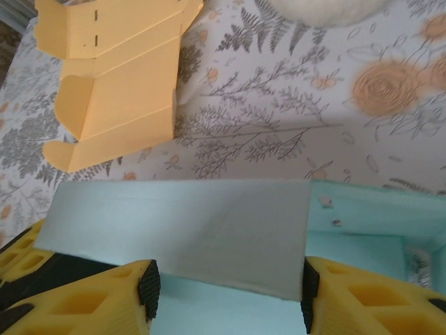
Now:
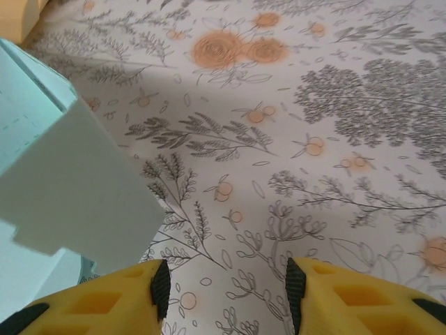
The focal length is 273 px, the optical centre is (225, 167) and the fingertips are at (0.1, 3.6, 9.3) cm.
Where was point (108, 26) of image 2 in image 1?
[241, 92]
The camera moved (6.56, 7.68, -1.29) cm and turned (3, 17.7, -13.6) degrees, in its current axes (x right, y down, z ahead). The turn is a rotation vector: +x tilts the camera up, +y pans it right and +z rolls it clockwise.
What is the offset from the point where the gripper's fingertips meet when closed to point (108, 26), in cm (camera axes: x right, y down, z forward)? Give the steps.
In image 1: (241, 92)
Lens distortion: small
Corrected for the turn = (241, 92) rotated by (-3, -17.7, 13.6) degrees = (172, 102)
Parallax in y = 102 - 26 = 76 px
Pixels from centre = 102 - 167 = -65 px
Depth = (focal length * move down - pixels from centre * move ahead) / parallax = (273 * 7.68 - (-65) * (-1.29)) / 76 = (2096.64 - 83.85) / 76 = 2012.79 / 76 = 26.5 cm
Right of the camera ~ -11.5 cm
Down from the camera ~ -13.8 cm
From the fingertips = (right, down, depth) - fingertips = (-11.5, -13.8, 26.5) - (0.1, 3.6, 9.3) = (-11.6, -17.4, 17.2) cm
Between the fingers? no
